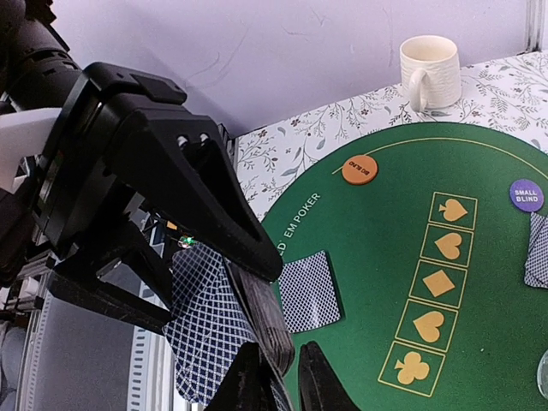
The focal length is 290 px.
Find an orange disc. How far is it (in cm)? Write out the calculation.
Position in the image: (360, 169)
Endpoints: (341, 169), (378, 169)
Size in the image = 378 − 341 = 37 px
Real size ≈ 5.1 cm
Depth = focal length × real size / size in the image = 290 × 5.1 / 37 = 40.0 cm
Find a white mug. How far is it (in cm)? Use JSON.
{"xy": [430, 71], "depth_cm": 34.2}
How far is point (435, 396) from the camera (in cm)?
20.0
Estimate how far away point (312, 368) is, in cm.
7.1
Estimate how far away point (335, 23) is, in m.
0.434
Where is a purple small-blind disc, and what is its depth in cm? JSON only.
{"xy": [526, 194], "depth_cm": 25.6}
